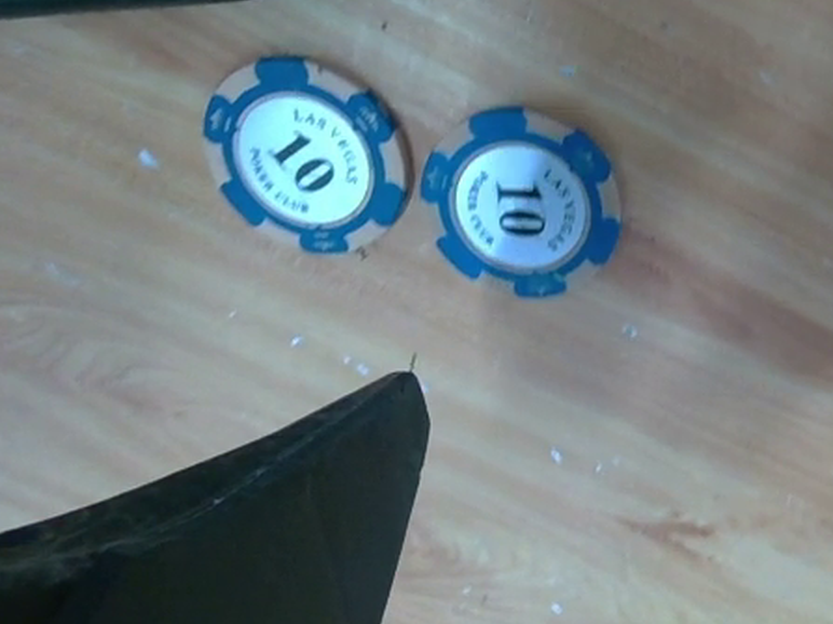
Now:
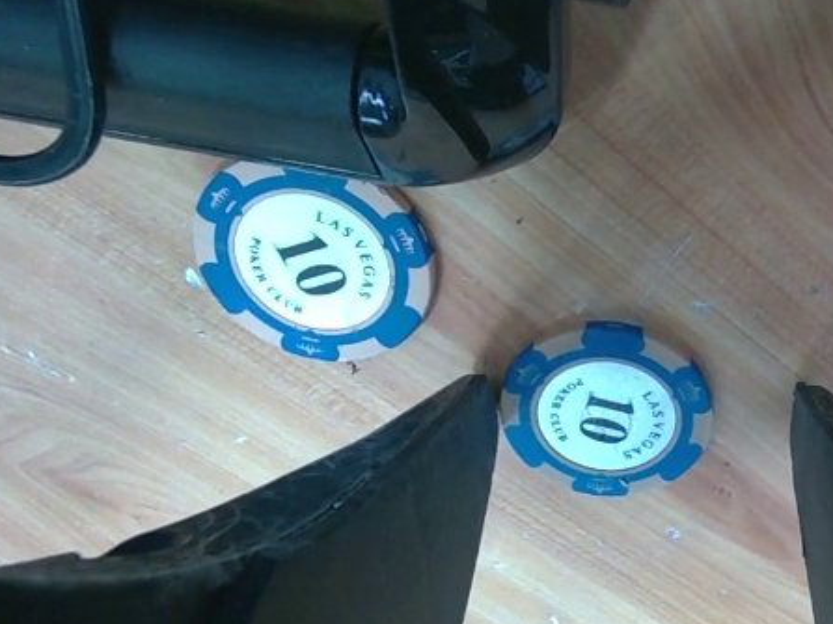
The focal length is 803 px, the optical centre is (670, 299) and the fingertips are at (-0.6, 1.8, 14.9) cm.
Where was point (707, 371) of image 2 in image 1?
[593, 135]
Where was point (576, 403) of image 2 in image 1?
[489, 199]
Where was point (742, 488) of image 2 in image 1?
[678, 265]
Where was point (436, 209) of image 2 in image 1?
[316, 36]
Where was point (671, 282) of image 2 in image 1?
[533, 51]
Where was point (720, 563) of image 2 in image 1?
[686, 356]
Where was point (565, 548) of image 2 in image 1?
[537, 370]
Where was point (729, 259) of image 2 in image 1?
[577, 14]
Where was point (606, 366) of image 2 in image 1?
[501, 151]
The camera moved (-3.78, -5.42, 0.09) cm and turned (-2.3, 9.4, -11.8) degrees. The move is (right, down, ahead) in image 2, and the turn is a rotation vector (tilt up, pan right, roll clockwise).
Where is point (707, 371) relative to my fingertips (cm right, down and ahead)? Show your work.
Same point in image 1: (593, 135)
Lens distortion: small
Without the rotation = (593, 135) rotated by (2.3, -9.4, 11.8) degrees = (497, 70)
Shift in y = 70 − 371 = -301 px
Pixels from centre = 70 − 299 = -229 px
Depth = (focal length × move down − pixels from centre × move ahead) / shift = (803 × (-5.42) − (-229) × 0.09) / (-301) = (-4352.26 − (-20.61)) / (-301) = -4331.65 / (-301) = 14.4 cm
Right of the camera = (x − centre x) × depth / focal length = (707 − 670) × 14.4 / 803 = 0.7 cm
Down from the camera = (y − centre y) × depth / focal length = (371 − 299) × 14.4 / 803 = 1.3 cm
From the fingertips = (right, down, depth) − fingertips = (0.7, 1.3, 14.4) − (-0.6, 1.8, 14.9) = (1.3, -0.5, -0.5) cm
Between the fingers? yes
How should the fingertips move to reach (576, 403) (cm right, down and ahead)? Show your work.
Same point in image 1: (489, 199)
Lens distortion: small
Without the rotation = (489, 199) rotated by (2.3, -9.4, 11.8) degrees = (373, 109)
Shift in y = 109 − 403 = -294 px
Pixels from centre = 109 − 299 = -190 px
Depth = (focal length × move down − pixels from centre × move ahead) / shift = (803 × (-5.42) − (-190) × 0.09) / (-294) = (-4352.26 − (-17.1)) / (-294) = -4335.16 / (-294) = 14.7 cm
Right of the camera = (x − centre x) × depth / focal length = (576 − 670) × 14.7 / 803 = -1.7 cm
Down from the camera = (y − centre y) × depth / focal length = (403 − 299) × 14.7 / 803 = 1.9 cm
From the fingertips = (right, down, depth) − fingertips = (-1.7, 1.9, 14.7) − (-0.6, 1.8, 14.9) = (-1.1, 0.1, -0.2) cm
Between the fingers? yes
